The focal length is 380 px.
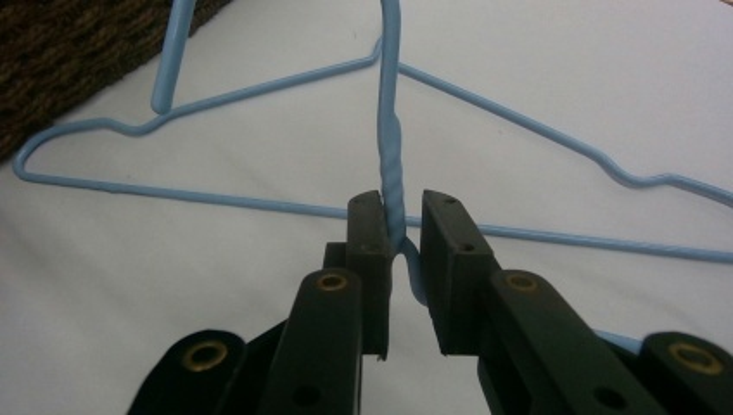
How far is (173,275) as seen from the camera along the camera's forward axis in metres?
0.185

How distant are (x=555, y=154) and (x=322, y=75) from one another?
0.139 meters

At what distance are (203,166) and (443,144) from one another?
0.133 metres

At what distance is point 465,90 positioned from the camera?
215 millimetres

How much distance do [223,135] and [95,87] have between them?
0.086m

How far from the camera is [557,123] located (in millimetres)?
206

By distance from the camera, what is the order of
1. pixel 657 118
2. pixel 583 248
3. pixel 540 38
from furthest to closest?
pixel 540 38
pixel 657 118
pixel 583 248

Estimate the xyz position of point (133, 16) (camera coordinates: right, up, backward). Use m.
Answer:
(-0.131, 0.109, -0.211)

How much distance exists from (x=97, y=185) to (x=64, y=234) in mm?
30

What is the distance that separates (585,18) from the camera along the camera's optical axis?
0.233 metres

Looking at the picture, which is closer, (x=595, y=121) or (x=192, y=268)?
(x=192, y=268)

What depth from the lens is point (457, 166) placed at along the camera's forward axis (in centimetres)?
20.0

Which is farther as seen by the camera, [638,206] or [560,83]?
[560,83]

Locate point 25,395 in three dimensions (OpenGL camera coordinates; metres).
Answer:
(-0.153, -0.084, -0.168)

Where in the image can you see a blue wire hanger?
[391, 165]

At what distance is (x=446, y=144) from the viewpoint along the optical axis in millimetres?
205

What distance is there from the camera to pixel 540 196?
191 millimetres

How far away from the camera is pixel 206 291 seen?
0.181 m
